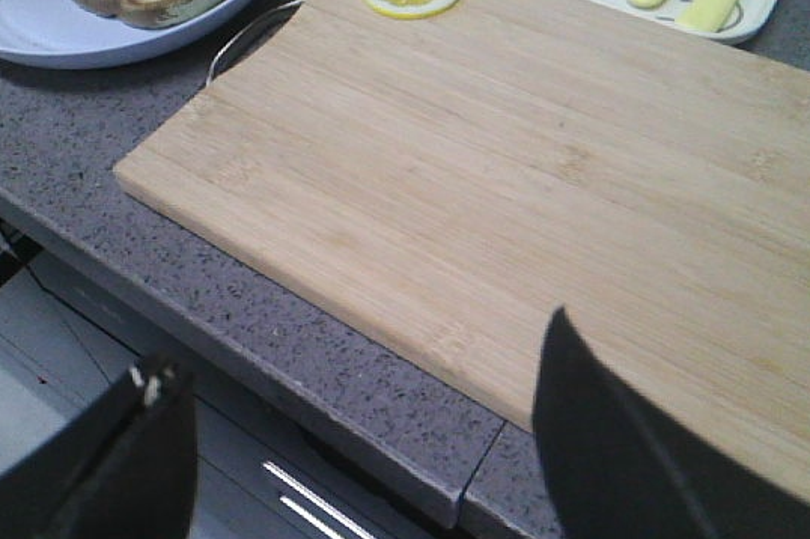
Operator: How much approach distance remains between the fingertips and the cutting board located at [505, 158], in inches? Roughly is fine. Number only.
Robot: 9
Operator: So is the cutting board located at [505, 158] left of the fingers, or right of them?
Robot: right
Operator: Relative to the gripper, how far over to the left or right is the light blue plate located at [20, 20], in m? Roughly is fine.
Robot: left 0.21
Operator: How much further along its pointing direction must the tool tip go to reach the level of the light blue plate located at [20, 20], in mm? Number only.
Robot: 374
